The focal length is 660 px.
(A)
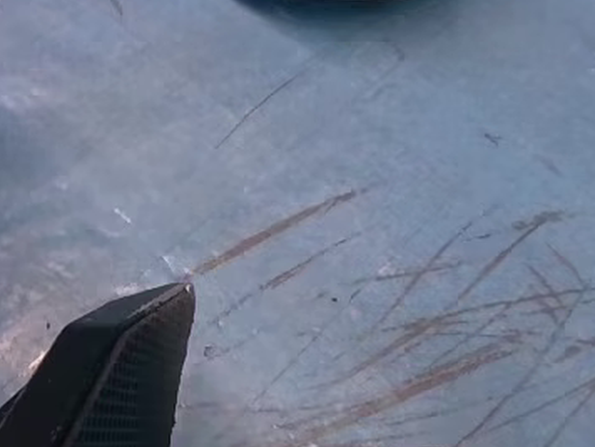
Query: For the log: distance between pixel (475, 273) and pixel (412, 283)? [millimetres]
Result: ~15 millimetres
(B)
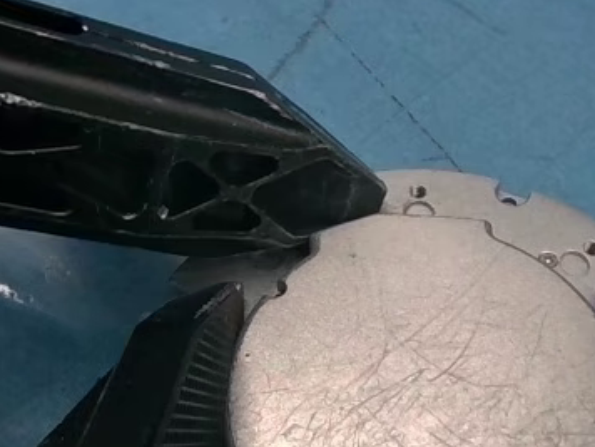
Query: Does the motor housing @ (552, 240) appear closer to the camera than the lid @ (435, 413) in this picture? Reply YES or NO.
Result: NO
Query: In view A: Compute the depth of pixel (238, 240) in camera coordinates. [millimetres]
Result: ~147 millimetres
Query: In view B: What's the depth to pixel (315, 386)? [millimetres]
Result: ~90 millimetres
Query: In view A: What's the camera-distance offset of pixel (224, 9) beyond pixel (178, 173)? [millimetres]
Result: ~29 millimetres
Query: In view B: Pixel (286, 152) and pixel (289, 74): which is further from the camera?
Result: Pixel (289, 74)
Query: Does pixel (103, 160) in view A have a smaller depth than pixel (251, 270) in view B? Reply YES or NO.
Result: NO
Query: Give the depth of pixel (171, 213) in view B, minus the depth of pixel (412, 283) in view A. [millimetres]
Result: -48 millimetres
